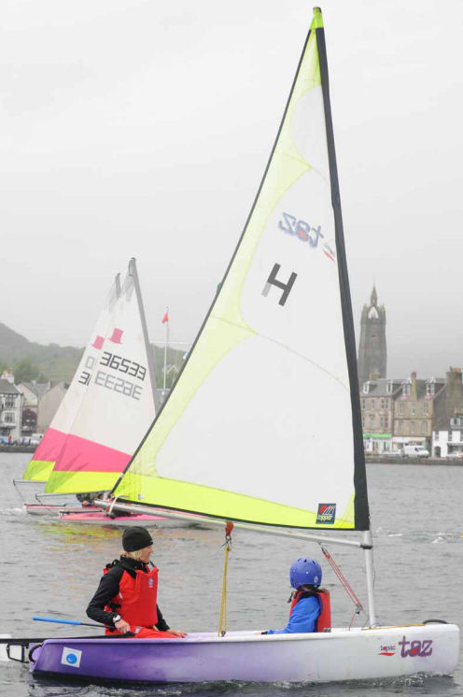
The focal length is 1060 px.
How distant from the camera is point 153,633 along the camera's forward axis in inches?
476

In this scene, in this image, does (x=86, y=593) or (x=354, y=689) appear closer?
(x=354, y=689)

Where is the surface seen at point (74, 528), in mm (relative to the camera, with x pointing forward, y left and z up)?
(34927, 5187, -5925)

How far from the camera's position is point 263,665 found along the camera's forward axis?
12268 millimetres

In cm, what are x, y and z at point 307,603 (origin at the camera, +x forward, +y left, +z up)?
(1249, -90, -300)

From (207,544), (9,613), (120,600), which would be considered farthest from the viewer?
(207,544)

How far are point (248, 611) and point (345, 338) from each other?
939 centimetres

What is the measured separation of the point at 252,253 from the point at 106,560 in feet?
51.1

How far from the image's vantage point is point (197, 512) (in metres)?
12.4

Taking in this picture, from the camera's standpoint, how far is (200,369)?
12.8m

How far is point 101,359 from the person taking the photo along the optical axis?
3413 cm

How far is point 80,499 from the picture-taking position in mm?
36090

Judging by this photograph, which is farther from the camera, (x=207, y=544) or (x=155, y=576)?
(x=207, y=544)

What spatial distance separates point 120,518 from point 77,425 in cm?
334

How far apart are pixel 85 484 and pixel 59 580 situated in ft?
33.9

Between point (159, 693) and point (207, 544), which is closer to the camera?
point (159, 693)

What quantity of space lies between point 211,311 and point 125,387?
69.9ft

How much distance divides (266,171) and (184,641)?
18.2 feet

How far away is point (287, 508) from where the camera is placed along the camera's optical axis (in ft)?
41.1

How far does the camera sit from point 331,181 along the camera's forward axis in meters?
12.5

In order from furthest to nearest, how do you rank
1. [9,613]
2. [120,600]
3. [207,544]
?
[207,544], [9,613], [120,600]

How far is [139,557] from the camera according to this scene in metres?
12.0

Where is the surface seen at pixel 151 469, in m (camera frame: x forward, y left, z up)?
(12.54, 0.94, -1.43)
